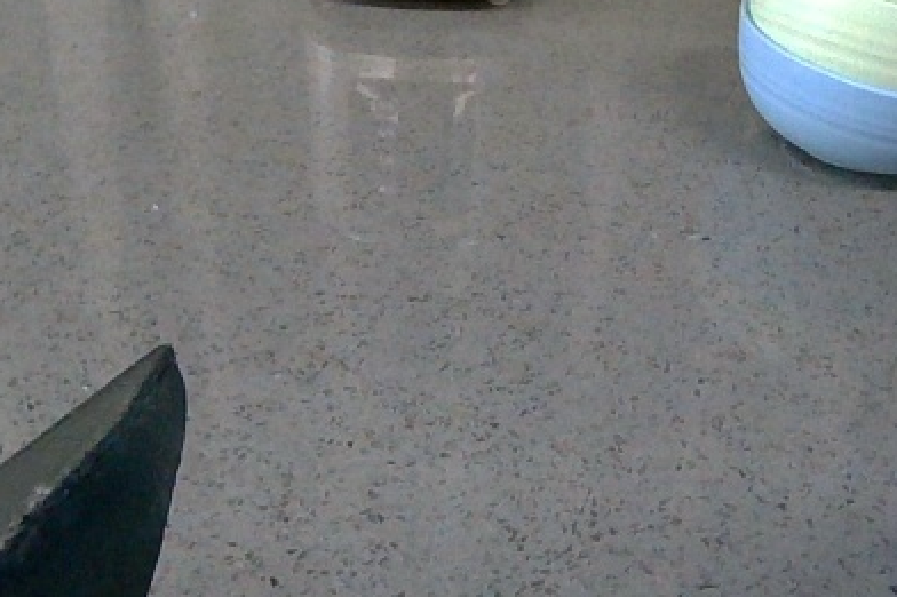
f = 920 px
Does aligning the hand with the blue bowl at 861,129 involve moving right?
Yes

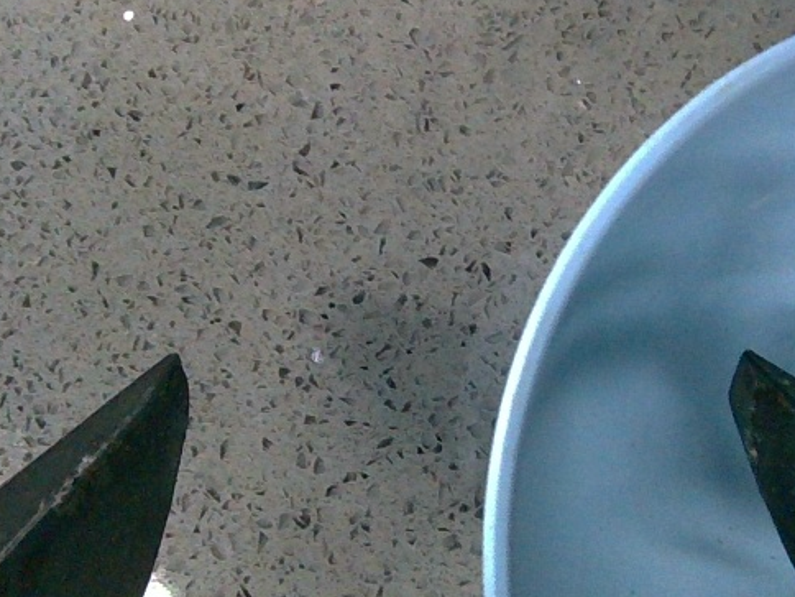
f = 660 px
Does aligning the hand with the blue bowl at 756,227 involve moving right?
Yes

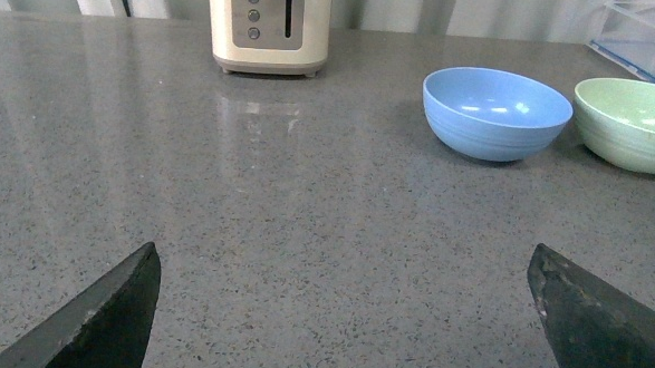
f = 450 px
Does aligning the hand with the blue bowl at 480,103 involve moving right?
Yes

